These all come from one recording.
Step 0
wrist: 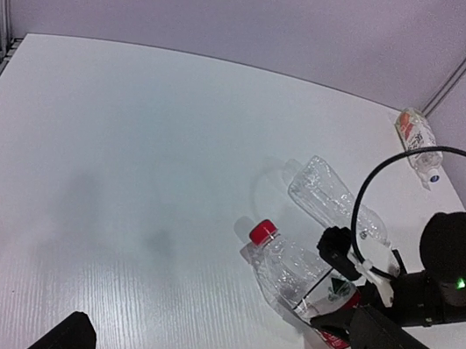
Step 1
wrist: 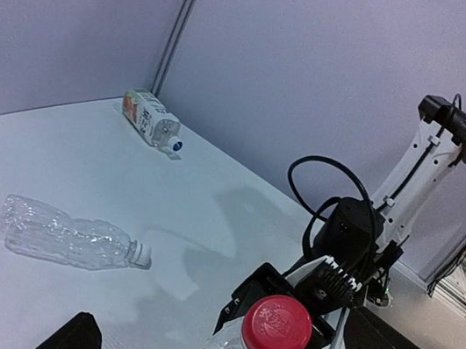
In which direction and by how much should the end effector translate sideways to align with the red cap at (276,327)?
Right 2.9 cm.
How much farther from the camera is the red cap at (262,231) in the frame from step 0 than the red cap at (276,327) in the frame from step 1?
24.2 cm.
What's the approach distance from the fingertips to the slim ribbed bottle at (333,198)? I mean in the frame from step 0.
31.7 cm.
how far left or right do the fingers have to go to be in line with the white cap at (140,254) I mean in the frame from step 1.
Left 9.8 cm.
